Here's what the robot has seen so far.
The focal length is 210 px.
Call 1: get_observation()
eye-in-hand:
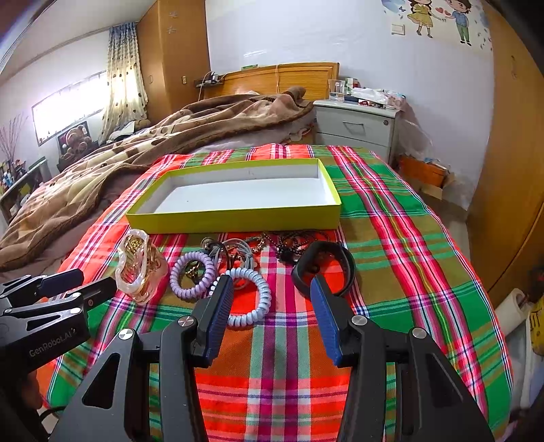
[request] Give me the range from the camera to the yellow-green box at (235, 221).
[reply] about 9.3 inches
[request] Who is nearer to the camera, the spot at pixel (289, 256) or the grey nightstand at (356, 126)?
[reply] the spot at pixel (289, 256)
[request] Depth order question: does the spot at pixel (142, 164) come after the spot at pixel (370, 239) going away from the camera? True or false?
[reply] true
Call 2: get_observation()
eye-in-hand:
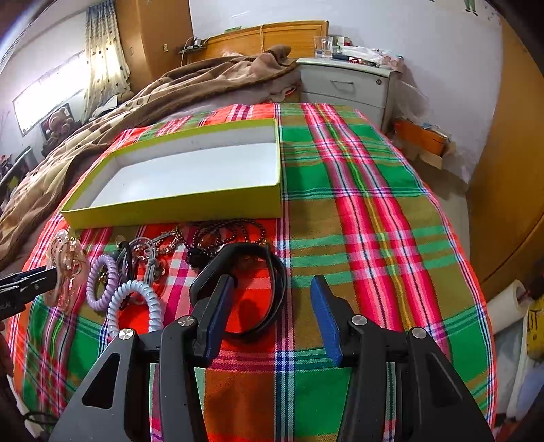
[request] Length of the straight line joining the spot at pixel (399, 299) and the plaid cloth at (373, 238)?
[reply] about 2.1 inches
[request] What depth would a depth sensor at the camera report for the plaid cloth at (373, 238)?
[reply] about 6.1 inches
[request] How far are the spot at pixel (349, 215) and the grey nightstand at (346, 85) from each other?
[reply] about 31.1 inches
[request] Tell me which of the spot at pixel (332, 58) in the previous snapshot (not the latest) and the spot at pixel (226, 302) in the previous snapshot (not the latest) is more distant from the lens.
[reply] the spot at pixel (332, 58) in the previous snapshot (not the latest)
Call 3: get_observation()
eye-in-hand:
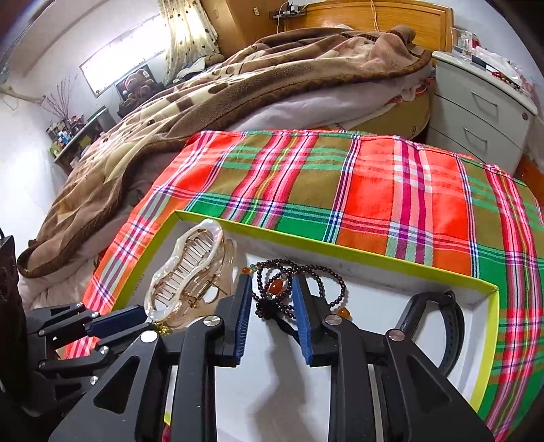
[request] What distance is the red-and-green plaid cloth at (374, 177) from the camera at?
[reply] about 6.9 inches
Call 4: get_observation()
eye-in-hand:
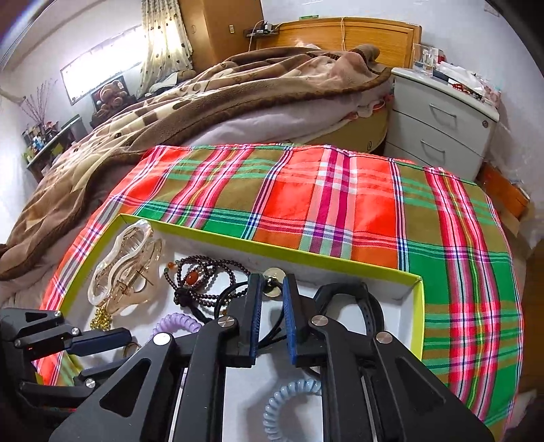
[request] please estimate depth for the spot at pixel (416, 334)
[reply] about 3.4 inches
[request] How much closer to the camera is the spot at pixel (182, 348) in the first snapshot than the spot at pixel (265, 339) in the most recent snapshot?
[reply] 2.3 inches
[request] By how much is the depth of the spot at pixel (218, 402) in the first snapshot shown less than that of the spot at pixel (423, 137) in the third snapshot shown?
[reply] 19.0 inches
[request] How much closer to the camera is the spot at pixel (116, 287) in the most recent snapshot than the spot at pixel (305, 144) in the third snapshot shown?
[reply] 4.3 inches
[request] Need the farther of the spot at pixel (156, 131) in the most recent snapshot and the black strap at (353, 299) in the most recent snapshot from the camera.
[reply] the spot at pixel (156, 131) in the most recent snapshot
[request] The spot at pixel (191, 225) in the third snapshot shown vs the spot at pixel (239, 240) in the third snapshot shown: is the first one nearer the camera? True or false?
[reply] false
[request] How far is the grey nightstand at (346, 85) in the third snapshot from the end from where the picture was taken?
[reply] about 26.1 inches
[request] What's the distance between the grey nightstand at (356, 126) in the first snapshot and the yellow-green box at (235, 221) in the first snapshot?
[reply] about 34.0 inches
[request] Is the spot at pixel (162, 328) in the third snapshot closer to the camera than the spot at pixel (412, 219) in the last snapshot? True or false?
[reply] true
